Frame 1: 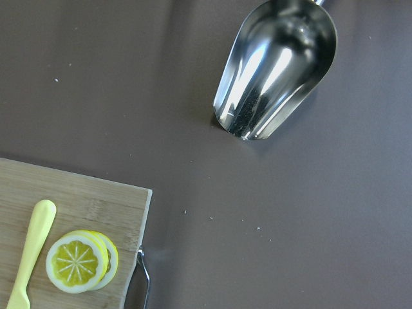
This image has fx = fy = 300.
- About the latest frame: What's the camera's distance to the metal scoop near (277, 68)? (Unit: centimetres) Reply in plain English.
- About 30.4 cm from the camera.
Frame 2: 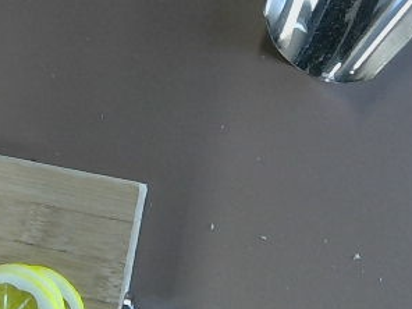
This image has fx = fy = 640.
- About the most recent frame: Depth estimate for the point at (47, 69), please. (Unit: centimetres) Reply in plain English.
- 36.2 cm from the camera.
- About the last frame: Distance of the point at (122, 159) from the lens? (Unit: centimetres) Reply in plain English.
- Roughly 35.8 cm.
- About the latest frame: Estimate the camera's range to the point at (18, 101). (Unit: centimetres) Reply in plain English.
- Somewhere near 36.3 cm.
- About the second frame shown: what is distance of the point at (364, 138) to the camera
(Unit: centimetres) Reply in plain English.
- About 34.5 cm from the camera.
